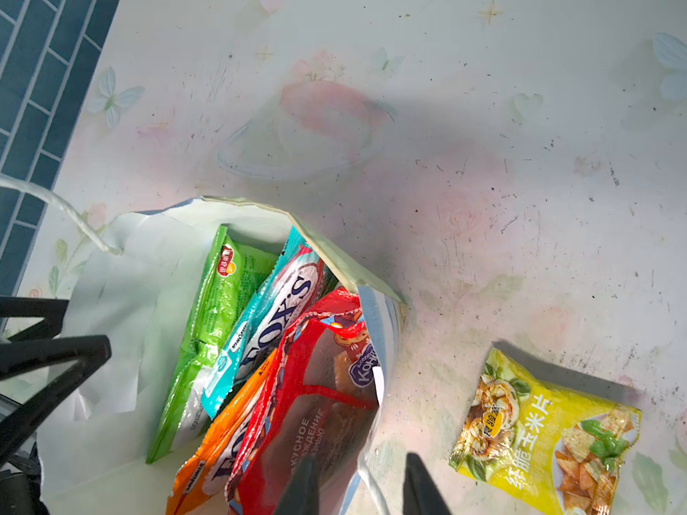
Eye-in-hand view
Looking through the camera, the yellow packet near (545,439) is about 13.1 inches away.
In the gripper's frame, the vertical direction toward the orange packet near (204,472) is down.
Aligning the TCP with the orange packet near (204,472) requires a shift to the left.
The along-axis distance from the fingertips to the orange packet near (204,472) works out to 3.4 inches.
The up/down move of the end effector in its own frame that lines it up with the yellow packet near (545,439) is 7.7 inches down.
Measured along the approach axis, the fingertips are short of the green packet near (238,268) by 6.3 inches.
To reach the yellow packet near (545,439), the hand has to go right.
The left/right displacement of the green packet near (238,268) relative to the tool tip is 3.3 inches to the left.
